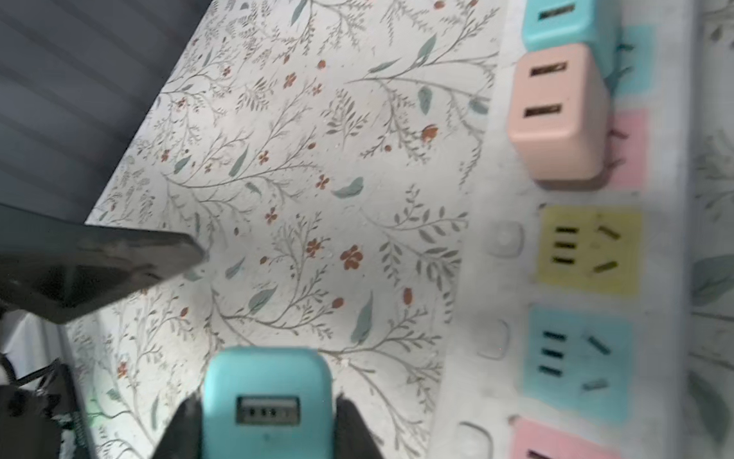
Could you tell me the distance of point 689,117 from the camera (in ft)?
0.661

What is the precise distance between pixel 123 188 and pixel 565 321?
54.1 centimetres

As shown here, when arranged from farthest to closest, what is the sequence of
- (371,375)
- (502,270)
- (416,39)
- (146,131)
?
1. (146,131)
2. (416,39)
3. (371,375)
4. (502,270)

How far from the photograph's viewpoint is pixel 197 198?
428 millimetres

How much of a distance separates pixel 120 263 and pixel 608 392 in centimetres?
17.3

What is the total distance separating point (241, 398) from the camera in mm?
84

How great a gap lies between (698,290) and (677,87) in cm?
7.6

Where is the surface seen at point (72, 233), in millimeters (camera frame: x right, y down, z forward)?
(-80, 2, 105)

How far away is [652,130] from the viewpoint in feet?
0.668

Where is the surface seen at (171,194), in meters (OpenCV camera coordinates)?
(-0.224, -0.036, 0.461)

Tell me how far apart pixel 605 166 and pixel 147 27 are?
0.612 meters

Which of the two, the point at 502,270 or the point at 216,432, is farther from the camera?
the point at 502,270

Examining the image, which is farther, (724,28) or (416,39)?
(416,39)

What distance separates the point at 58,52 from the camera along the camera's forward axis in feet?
1.633

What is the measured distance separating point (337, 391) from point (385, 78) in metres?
0.212

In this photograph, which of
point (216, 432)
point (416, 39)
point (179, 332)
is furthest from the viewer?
point (179, 332)

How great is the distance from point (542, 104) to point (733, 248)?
0.092m

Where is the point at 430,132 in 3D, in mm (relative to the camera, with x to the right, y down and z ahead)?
(39, -61, 299)

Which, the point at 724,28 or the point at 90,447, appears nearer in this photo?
the point at 724,28

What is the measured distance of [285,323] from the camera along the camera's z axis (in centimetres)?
31.2

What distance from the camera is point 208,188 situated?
42.3cm

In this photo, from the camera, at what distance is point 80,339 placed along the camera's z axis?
468 millimetres

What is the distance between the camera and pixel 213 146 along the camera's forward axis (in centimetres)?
44.6
